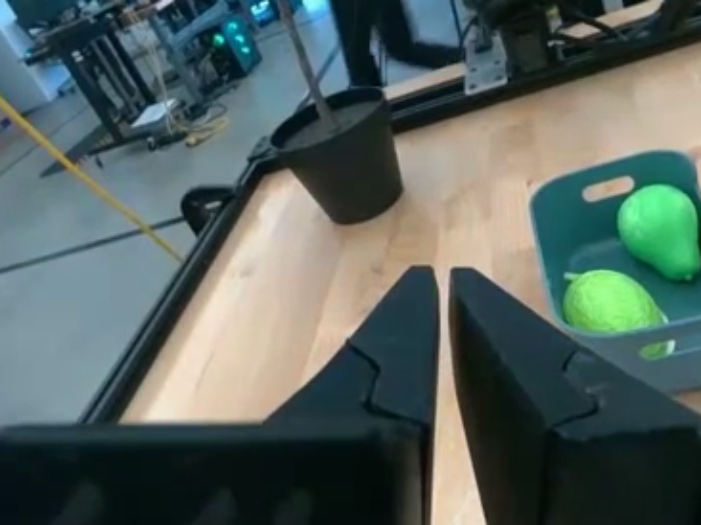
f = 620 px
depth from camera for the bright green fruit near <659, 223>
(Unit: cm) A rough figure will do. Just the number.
37
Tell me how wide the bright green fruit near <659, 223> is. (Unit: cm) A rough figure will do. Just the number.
4
